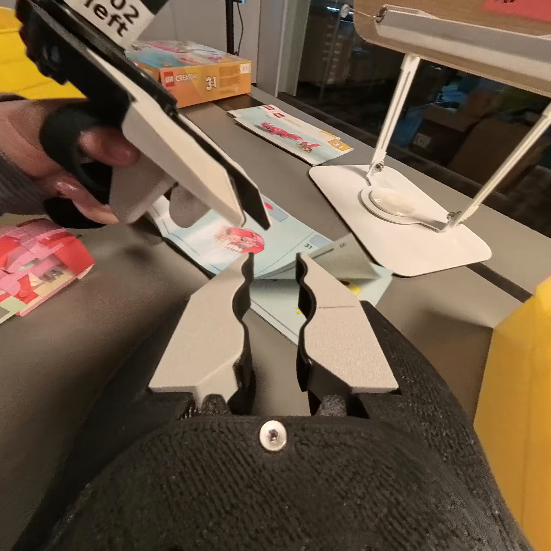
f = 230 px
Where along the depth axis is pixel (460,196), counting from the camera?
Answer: 370 mm.
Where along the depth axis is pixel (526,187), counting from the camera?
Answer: 2169 mm.
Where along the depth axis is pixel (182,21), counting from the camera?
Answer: 2301 mm.
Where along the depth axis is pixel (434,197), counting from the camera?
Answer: 354 mm.
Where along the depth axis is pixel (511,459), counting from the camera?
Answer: 110 mm.
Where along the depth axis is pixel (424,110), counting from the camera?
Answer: 2289 mm.
